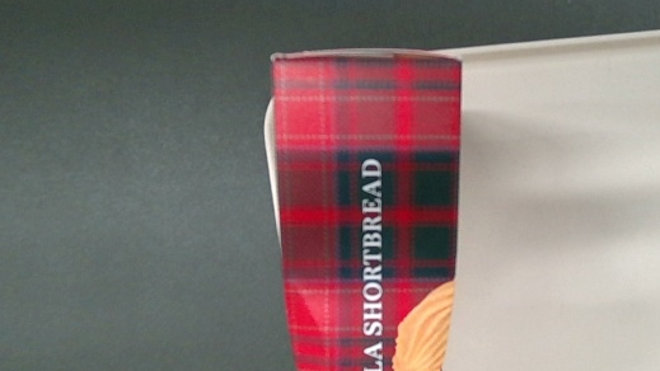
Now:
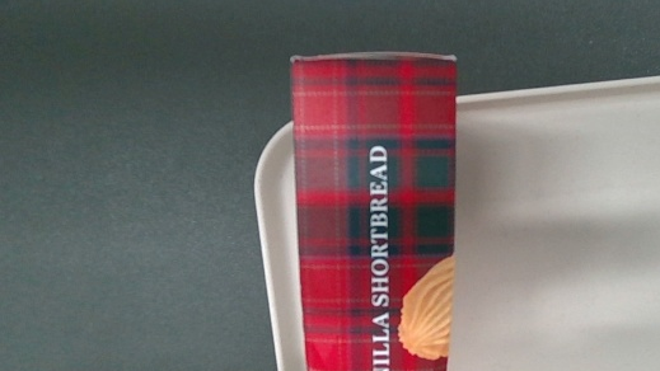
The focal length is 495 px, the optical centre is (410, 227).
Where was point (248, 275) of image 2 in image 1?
[258, 211]
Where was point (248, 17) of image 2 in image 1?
out of view
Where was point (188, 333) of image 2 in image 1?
[205, 263]
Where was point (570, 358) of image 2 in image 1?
[544, 287]
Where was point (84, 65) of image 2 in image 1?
[105, 17]
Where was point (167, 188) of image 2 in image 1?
[183, 132]
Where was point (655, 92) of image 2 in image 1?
[626, 48]
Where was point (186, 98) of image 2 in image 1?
[199, 49]
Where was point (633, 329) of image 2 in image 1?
[601, 262]
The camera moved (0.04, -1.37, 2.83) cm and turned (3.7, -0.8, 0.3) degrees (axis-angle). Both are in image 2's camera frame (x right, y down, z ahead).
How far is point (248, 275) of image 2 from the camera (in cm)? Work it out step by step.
Match in image 1: (258, 211)
Lens distortion: small
With the camera's turn undone = (258, 211) rotated by (-3.7, 0.8, -0.3) degrees = (266, 244)
Shift in y = 244 − 275 = -31 px
Pixels from centre = 244 − 227 = 17 px
Depth = (focal length × move down − pixels from centre × move ahead) ÷ shift = (495 × (-1.37) − 17 × 2.83) ÷ (-31) = (-678.15 − 48.11) ÷ (-31) = -726.26 ÷ (-31) = 23.4 cm
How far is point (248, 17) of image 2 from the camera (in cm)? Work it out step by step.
Match in image 1: out of view, so can't triangulate
Depth ≈ 22.8 cm
